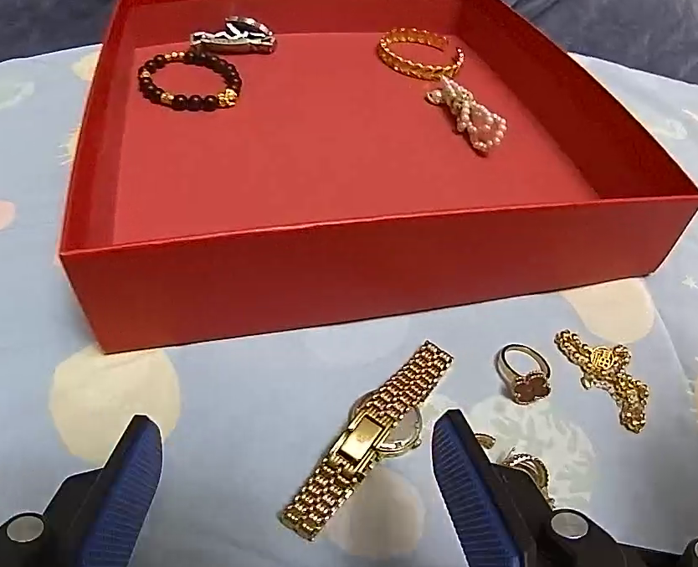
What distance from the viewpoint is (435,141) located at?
0.846ft

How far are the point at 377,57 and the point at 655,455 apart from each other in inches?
10.80

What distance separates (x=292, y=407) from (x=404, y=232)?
6.4cm

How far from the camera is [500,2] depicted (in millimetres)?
293

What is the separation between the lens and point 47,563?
62 mm

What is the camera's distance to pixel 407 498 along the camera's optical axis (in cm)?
14.4

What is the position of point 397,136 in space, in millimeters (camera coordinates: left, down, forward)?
(-25, -74, 257)

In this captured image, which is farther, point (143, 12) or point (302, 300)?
point (143, 12)

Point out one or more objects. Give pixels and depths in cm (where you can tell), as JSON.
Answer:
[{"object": "ring", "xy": [521, 373]}, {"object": "red tray", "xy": [364, 267], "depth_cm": 15.8}, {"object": "gold chain", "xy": [608, 375]}, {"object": "gold bangle", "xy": [418, 56]}, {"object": "silver clip", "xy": [235, 35], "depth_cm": 29.4}, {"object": "gold watch", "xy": [368, 439], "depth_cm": 14.9}]

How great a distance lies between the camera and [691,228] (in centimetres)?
24.5

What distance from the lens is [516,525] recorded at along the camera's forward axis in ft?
0.253

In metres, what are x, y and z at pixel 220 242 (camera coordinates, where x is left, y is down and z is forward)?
(0.034, -0.011, 0.134)

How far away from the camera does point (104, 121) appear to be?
194mm

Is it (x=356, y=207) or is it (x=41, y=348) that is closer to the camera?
(x=41, y=348)

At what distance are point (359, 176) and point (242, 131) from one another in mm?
64

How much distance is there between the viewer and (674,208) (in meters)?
0.179

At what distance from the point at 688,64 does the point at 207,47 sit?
991 mm
